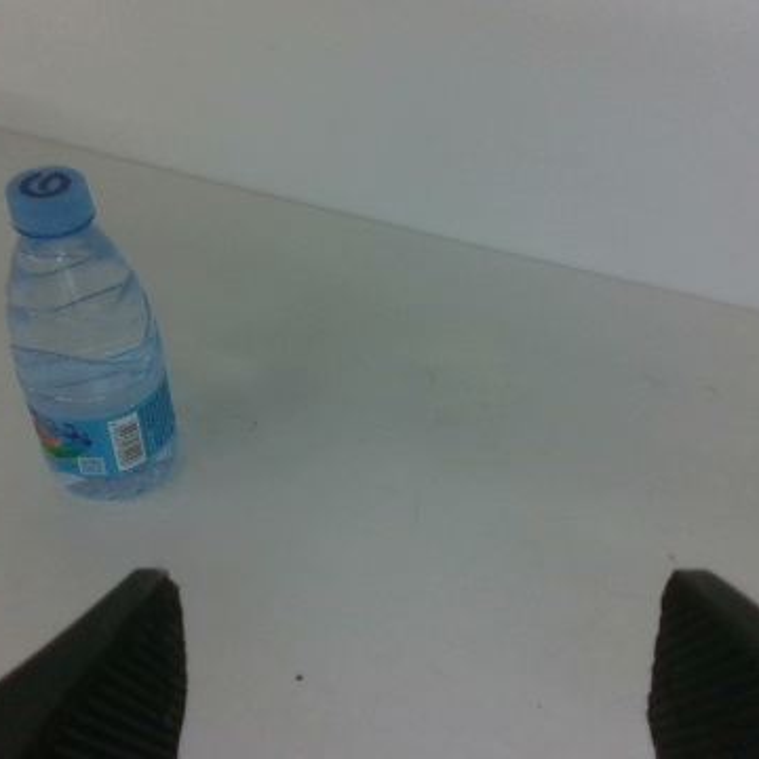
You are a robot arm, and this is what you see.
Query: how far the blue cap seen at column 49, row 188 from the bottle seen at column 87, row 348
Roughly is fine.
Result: 7 centimetres.
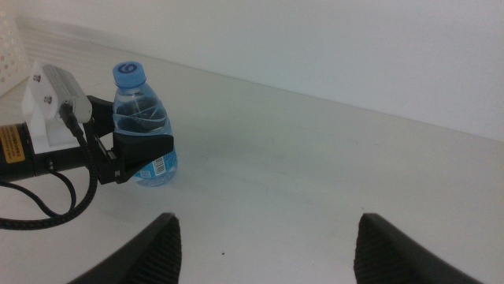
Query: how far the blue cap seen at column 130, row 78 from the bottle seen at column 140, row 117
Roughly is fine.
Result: 5 centimetres.
